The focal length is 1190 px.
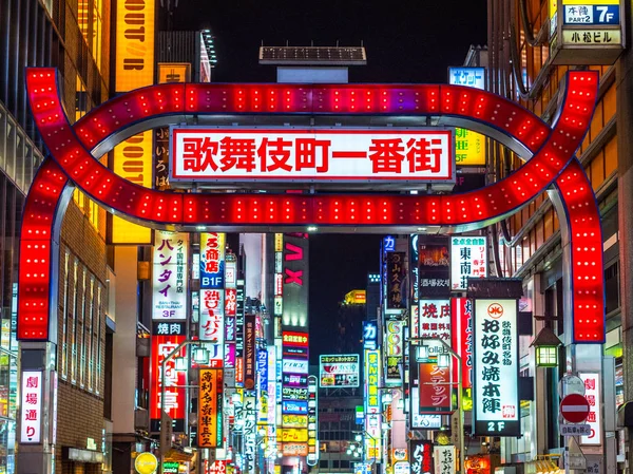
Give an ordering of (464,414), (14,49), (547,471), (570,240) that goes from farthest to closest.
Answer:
(464,414) > (547,471) > (14,49) > (570,240)

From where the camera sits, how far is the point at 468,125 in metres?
19.7

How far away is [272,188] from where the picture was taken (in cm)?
1989

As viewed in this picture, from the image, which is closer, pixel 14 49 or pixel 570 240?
pixel 570 240

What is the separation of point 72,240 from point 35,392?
703 inches

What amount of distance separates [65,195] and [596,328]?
338 inches

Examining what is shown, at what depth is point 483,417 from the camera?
3634 cm

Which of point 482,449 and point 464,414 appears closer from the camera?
point 464,414

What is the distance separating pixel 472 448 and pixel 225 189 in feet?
159

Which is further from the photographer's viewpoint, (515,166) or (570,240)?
(515,166)

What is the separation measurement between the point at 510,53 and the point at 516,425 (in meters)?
18.9

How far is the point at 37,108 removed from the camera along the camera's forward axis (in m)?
19.0

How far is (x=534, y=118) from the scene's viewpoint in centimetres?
1939

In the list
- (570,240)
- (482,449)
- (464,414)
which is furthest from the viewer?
(482,449)

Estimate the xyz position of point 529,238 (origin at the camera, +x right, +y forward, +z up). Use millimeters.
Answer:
(8092, 45188, -40)

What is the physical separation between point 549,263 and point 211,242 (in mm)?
26387

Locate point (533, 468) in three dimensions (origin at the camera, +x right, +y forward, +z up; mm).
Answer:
(8081, 44250, -8612)

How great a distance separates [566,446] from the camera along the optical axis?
18.4m

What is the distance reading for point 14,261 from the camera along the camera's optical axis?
92.2 ft

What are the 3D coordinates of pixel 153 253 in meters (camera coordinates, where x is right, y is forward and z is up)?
(-6.90, 50.28, -0.71)

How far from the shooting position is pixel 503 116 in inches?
766

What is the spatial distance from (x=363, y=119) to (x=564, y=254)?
4001mm

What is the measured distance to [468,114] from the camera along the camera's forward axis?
19.5 metres
